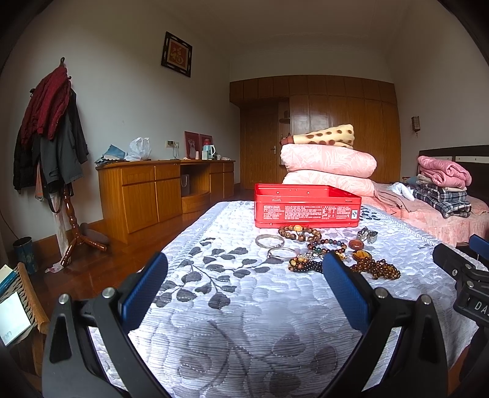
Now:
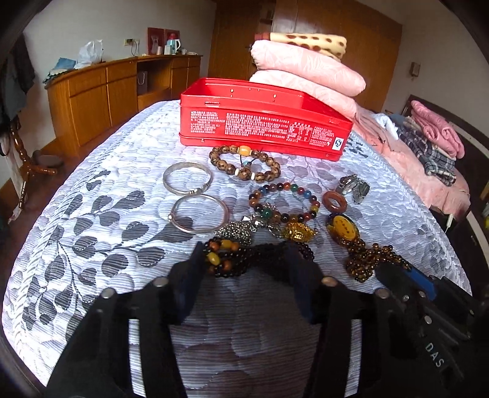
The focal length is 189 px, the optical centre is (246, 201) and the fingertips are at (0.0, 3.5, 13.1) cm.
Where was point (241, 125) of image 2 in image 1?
[294, 213]
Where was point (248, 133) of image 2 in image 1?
[298, 217]
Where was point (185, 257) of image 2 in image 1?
[281, 269]
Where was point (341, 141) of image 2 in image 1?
[356, 212]
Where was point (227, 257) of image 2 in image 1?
[301, 264]
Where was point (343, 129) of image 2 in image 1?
[356, 203]
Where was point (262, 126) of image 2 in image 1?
[306, 212]
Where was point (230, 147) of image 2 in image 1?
[289, 226]
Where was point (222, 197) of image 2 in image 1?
[292, 248]
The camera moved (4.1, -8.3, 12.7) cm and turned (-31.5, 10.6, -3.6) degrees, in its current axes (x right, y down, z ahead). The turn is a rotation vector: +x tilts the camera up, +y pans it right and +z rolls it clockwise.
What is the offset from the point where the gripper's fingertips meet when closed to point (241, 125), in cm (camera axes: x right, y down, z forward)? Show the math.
In image 1: (294, 213)
Lens distortion: too large to triangulate
Depth by eye: about 22.1 cm
Right of the camera: about -0.6 cm
Down from the camera: about -9.3 cm
Offset = (right, down, depth) - fingertips = (-0.6, -9.3, 22.1) - (0.0, 3.5, 13.1) = (-0.6, -12.8, 9.0) cm
Between the fingers? no
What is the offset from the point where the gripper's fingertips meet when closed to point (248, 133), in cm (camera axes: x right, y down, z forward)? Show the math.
In image 1: (298, 217)
Lens distortion: too large to triangulate
Depth by eye: about 22.9 cm
Right of the camera: about 0.3 cm
Down from the camera: about -8.6 cm
Offset = (right, down, depth) - fingertips = (0.3, -8.6, 22.9) - (0.0, 3.5, 13.1) = (0.3, -12.1, 9.8) cm
Between the fingers? no
